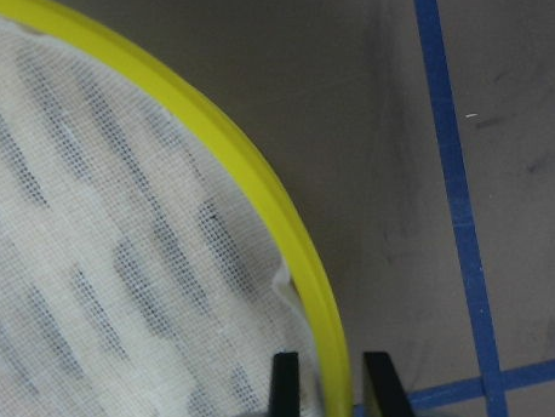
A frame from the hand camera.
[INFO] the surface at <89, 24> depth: 116 mm
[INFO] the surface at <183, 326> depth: 163 mm
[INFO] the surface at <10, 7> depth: 114 mm
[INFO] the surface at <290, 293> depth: 144 mm
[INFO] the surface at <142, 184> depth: 155 mm
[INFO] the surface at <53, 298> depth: 163 mm
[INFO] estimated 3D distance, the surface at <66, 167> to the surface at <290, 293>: 70 mm
